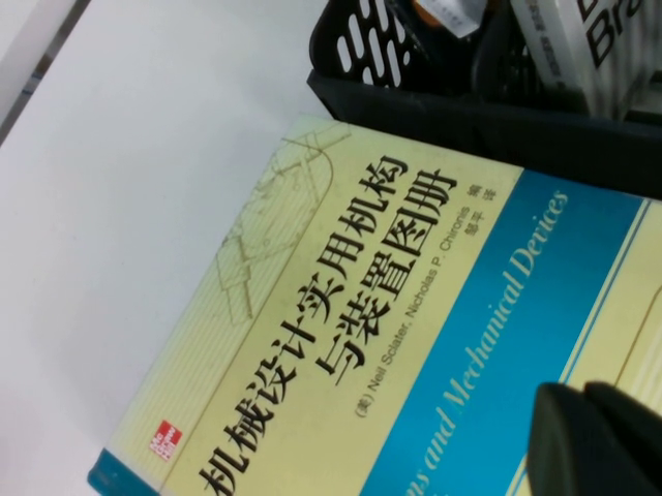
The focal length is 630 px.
Q1. Give me the depth of the point at (296, 122).
A1. 11.4 inches.

Q2. I want the one farther from the camera, the point at (243, 198) or the point at (286, 233).
A2. The point at (243, 198).

Q3. Give the 3D distance separating the point at (132, 99) and the point at (296, 122).
A3. 9.8 inches.

Q4. What's the distance to the point at (132, 99) from the camera position?
A4. 19.3 inches.

